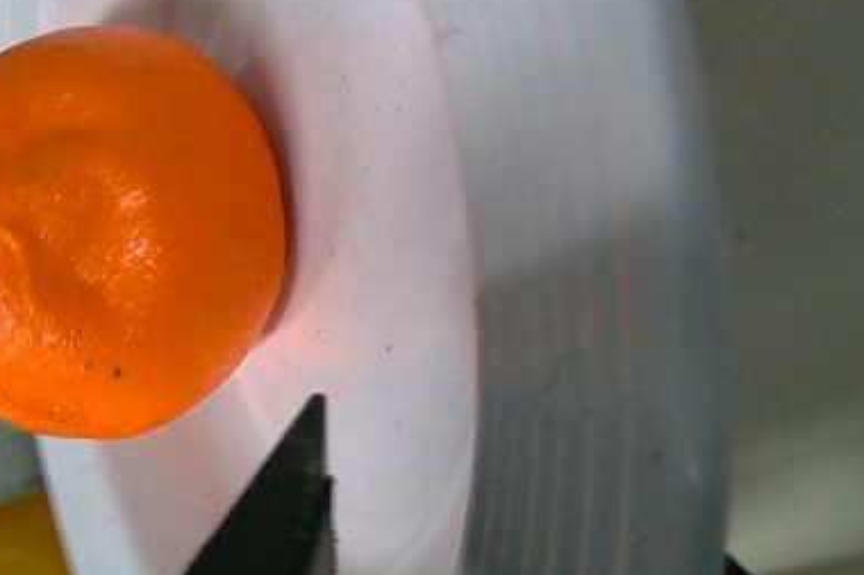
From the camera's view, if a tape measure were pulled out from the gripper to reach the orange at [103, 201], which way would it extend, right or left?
left
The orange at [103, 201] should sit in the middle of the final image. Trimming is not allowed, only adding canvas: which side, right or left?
left
